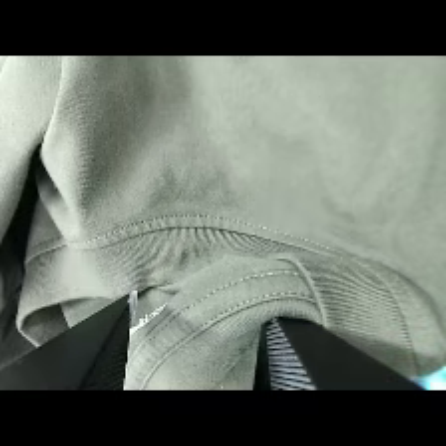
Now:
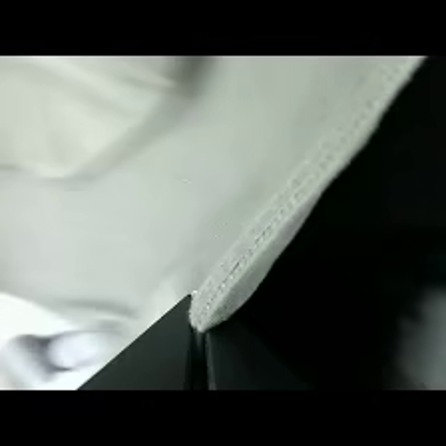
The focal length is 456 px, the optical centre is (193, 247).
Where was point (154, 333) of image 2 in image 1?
on the gripper
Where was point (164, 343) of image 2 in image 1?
on the gripper
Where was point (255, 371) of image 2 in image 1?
on the gripper
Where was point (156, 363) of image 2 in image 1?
on the gripper
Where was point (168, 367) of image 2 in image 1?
on the gripper
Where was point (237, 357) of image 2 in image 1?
on the gripper
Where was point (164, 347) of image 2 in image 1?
on the gripper
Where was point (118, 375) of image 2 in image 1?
on the gripper
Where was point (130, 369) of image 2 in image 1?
on the gripper
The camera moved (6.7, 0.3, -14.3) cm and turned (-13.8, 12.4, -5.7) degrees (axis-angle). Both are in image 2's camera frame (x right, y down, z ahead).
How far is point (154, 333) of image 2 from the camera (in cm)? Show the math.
Same point in image 1: it moves with the camera, so can't triangulate
Depth by eye ≈ 15.6 cm
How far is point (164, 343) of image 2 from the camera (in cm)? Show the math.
Same point in image 1: it moves with the camera, so can't triangulate
Depth by eye ≈ 14.8 cm
